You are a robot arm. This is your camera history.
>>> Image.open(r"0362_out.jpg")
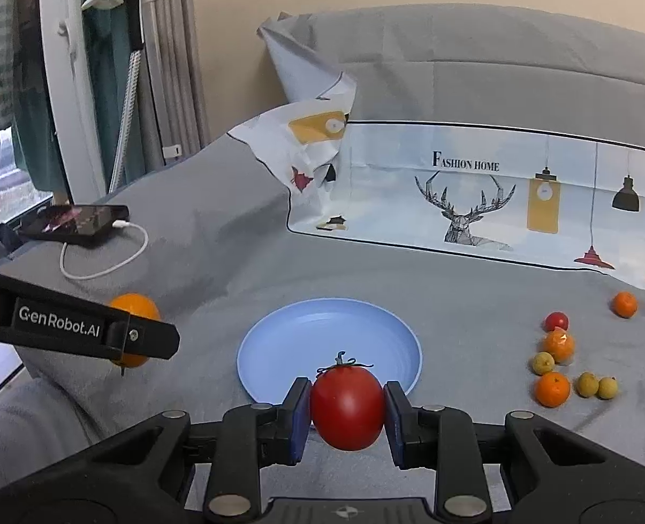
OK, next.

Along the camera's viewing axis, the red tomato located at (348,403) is 122 millimeters out.
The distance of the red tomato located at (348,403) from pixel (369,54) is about 754 millimeters.
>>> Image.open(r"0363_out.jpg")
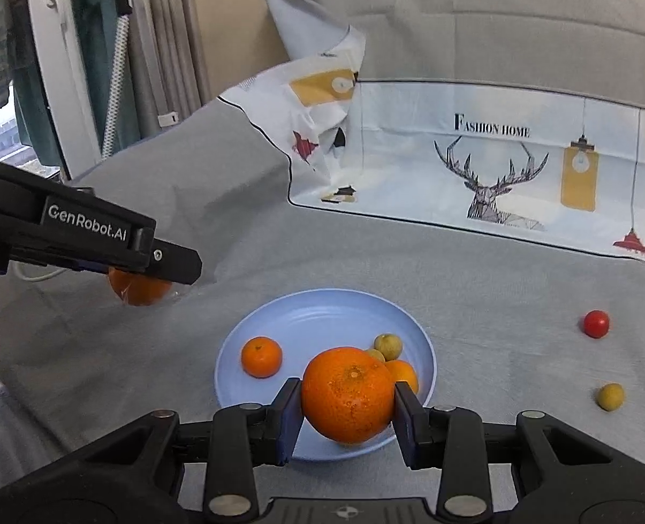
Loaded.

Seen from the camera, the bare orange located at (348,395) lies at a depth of 113 millimeters.
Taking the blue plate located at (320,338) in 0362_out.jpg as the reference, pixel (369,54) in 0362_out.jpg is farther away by 246 millimeters.
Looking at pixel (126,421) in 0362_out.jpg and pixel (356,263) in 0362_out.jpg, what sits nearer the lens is pixel (126,421) in 0362_out.jpg.
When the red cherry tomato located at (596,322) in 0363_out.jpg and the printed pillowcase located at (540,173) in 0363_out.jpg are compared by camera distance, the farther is the printed pillowcase.
